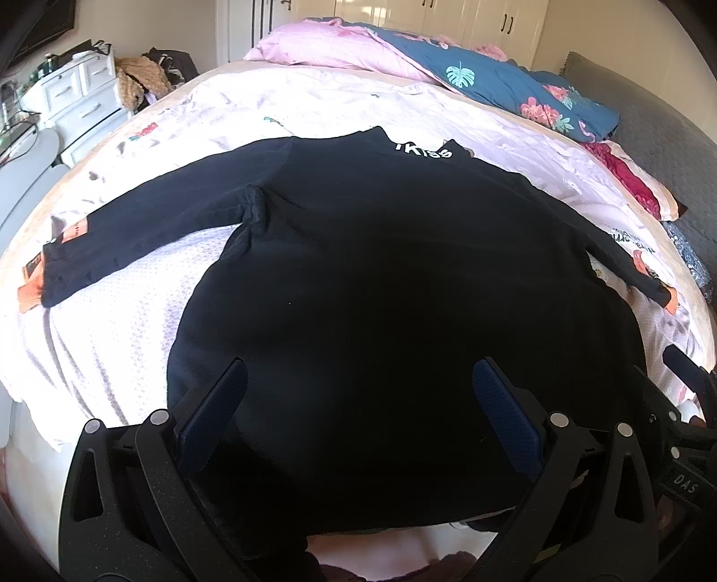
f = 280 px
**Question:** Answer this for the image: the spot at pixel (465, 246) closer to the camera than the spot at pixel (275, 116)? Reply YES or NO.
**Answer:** YES

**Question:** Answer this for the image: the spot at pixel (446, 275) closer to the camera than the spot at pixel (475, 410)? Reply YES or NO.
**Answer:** NO

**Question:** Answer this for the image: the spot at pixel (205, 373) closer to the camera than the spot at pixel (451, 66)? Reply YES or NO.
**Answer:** YES

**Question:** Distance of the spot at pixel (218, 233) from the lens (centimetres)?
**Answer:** Approx. 21.8 centimeters

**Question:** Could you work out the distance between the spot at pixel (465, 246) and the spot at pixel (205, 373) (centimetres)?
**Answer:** Approx. 23.2 centimeters

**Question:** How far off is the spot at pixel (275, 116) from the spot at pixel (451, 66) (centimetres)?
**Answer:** Approx. 83.7 centimeters

